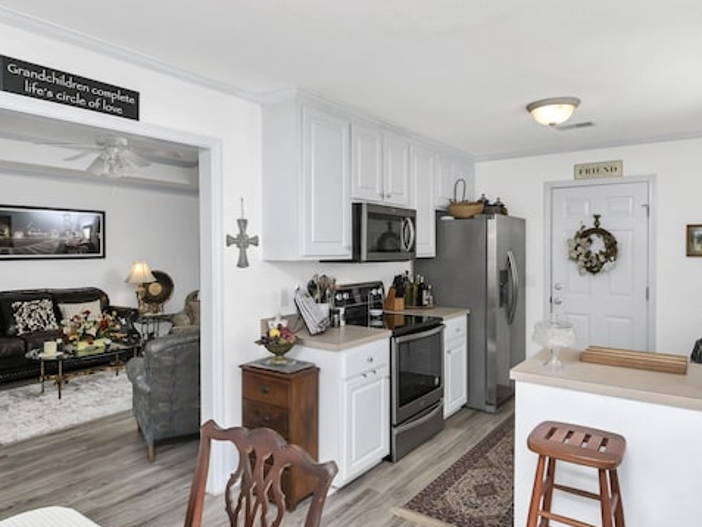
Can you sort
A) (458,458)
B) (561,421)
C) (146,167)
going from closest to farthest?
1. (561,421)
2. (458,458)
3. (146,167)

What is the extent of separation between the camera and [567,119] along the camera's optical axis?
3733 millimetres

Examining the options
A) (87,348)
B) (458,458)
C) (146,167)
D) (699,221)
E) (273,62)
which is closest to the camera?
(273,62)

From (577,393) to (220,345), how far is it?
1.92m

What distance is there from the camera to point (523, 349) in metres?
5.00

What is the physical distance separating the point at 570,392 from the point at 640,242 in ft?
9.73

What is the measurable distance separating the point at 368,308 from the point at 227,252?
1592mm

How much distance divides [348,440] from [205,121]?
2046 mm

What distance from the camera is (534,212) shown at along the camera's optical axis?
5.04 metres

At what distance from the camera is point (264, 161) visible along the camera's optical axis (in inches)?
128

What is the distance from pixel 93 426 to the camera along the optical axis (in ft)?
13.8

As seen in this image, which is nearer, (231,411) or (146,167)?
(231,411)

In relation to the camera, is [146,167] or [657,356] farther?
[146,167]

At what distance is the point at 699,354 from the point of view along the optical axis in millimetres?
3616

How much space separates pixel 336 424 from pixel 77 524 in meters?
1.81

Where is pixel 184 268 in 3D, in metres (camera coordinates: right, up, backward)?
(-2.60, -0.08, -8.00)

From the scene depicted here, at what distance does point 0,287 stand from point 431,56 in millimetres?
5902

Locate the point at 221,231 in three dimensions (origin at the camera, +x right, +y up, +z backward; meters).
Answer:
(-0.76, 0.19, -3.02)

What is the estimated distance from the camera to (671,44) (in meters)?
2.45

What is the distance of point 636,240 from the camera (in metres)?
4.57

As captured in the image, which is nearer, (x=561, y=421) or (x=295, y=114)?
(x=561, y=421)

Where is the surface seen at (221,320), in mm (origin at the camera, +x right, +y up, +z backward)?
(-764, -334, -3021)

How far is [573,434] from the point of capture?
1997 millimetres
